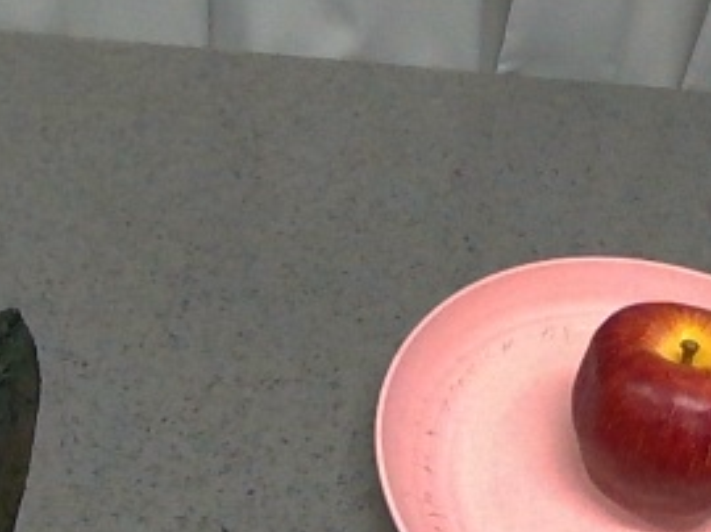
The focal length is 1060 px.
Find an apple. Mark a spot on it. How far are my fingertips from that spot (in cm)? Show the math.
Where the fingertips would meet: pixel (473, 344), depth ~ 10.2 cm
Apple: pixel (675, 388), depth ~ 37.9 cm
Forward = object depth - fingertip depth = 37.9 - 10.2 = 27.7 cm
Right of the fingertips ~ 10.1 cm
Down from the fingertips ~ 6.7 cm
Distance = sqrt(forward**2 + right**2 + down**2) = sqrt(27.7**2 + 10.1**2 + 6.7**2) = 30.2 cm
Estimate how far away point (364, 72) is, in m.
0.716
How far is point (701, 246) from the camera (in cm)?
57.7
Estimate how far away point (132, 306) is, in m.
0.513
